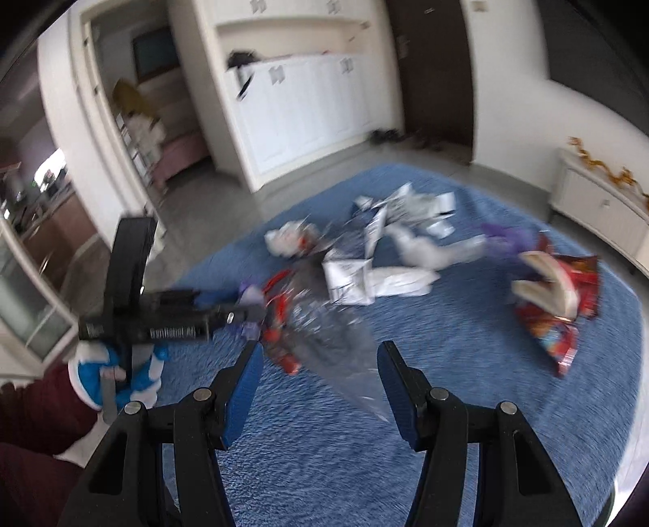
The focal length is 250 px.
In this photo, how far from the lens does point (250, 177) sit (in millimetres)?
1621

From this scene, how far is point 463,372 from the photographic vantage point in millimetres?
170

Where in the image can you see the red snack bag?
(583,282)

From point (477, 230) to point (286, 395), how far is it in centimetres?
30.5

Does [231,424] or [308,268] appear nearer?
[231,424]

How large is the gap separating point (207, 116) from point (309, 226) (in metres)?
2.01

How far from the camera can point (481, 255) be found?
24.0cm

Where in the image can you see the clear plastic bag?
[345,361]

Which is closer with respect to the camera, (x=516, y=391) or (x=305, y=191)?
(x=516, y=391)

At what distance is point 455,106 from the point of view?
1529 mm

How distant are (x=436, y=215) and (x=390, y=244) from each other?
67 mm

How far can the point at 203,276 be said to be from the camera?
12.51 inches

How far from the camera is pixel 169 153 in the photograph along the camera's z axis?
228.6 cm

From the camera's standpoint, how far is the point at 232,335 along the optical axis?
0.24 metres

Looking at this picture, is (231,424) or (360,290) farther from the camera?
(360,290)

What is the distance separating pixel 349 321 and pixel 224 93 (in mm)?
1656

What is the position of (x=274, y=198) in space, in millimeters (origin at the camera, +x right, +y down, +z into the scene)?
(-298, -546, 1537)

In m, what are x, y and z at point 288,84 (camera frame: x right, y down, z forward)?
(-0.228, -1.419, 1.360)

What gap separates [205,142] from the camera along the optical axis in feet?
8.39

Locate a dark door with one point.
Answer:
(430, 69)
